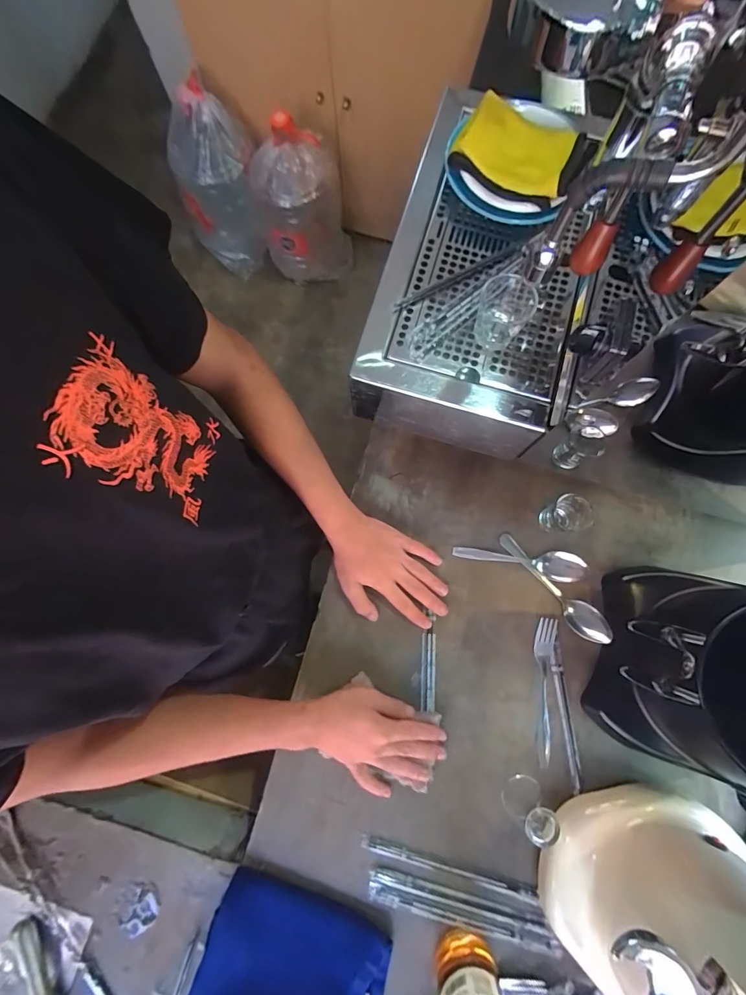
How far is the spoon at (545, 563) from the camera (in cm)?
51.7
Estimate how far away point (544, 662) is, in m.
0.488
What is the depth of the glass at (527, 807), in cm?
44.7
